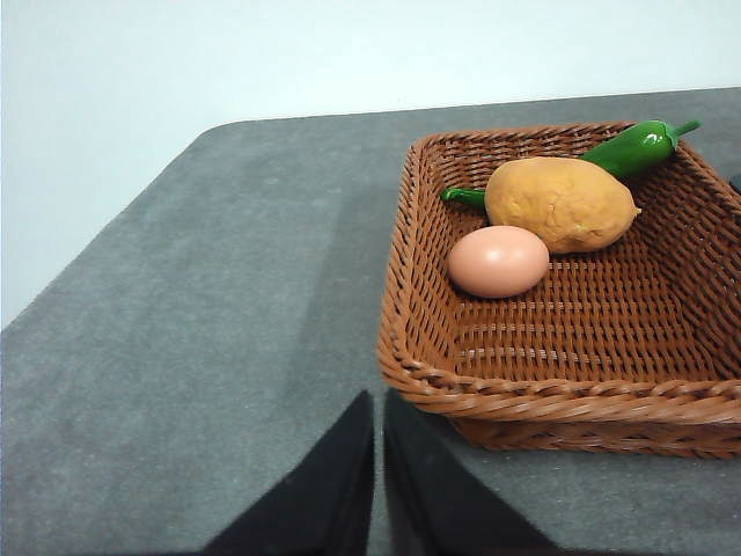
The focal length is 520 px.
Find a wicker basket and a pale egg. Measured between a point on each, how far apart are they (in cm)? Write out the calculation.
Wicker basket: at (416, 360), depth: about 21.0 cm
Pale egg: at (499, 261), depth: about 30.1 cm
Gap across the image: about 6.9 cm
Depth gap = 30.1 - 21.0 = 9.1 cm
Total distance = sqrt(gap across the image^2 + depth gap^2) = sqrt(6.9^2 + 9.1^2) = 11.4 cm
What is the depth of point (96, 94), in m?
0.699
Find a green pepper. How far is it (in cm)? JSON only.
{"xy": [630, 146], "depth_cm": 36.2}
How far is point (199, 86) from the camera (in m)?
0.691
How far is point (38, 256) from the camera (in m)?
0.806
